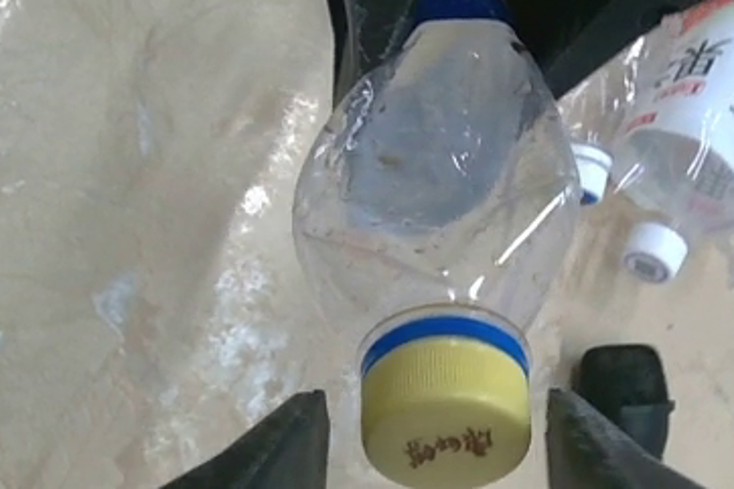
Suppose the bottle near <434, 201> and the white cap near <655, 250> were aligned directly in front of the lens, one behind the other. Which would hide the other, the white cap near <655, 250> or the bottle near <434, 201>? Answer: the bottle
Someone says the bottle near <434, 201> is nearer to the camera than the white cap near <655, 250>. Are they right? Answer: yes
Which sideways nudge to the yellow cap near <445, 402> is the risky one with the white cap near <655, 250> nearby, right or left from the camera's view? Answer: right
After mirroring the image left-to-right, is the white cap near <655, 250> on the right or left side? Answer: left
